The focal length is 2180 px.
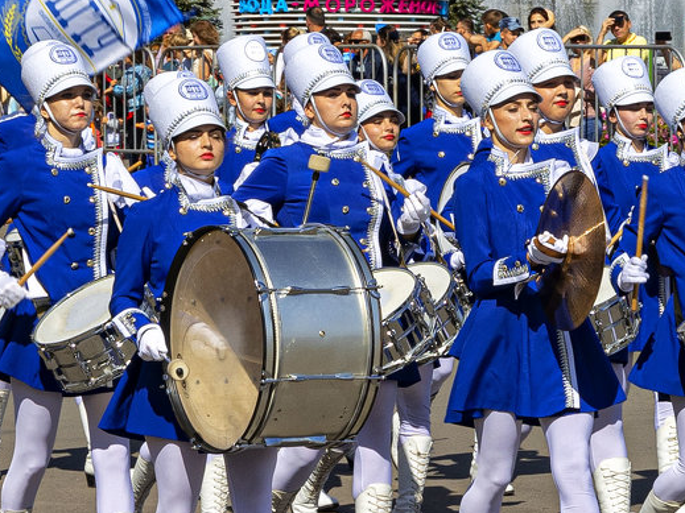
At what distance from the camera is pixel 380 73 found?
19485mm

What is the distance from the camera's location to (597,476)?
26.3ft

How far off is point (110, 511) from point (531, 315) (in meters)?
1.55

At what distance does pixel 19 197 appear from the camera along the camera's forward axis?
7.82 meters

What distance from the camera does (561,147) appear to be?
7.50 metres

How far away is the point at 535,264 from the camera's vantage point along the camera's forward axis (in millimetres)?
6827

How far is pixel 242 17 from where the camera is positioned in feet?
76.9

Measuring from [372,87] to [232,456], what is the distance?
10.5ft

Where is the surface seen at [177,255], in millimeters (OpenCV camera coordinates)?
(-488, -4, 6508)

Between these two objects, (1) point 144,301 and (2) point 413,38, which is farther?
(2) point 413,38

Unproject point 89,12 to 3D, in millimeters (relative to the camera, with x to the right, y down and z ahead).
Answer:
(-1629, -1573, 14182)

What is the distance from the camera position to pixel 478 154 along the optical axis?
7348mm

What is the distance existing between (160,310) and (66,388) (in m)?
0.68

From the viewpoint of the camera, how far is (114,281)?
23.4 ft

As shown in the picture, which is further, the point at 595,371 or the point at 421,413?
the point at 421,413

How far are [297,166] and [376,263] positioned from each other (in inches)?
20.8

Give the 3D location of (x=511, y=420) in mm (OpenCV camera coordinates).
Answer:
(553, 536, 7116)

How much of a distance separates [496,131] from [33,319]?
175 centimetres

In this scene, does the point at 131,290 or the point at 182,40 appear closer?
the point at 131,290

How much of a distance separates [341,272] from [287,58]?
2.93m

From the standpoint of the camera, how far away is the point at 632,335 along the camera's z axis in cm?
802

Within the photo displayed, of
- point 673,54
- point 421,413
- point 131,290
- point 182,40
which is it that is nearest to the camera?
point 131,290

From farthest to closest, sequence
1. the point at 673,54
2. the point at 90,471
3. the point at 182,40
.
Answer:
the point at 182,40 → the point at 673,54 → the point at 90,471
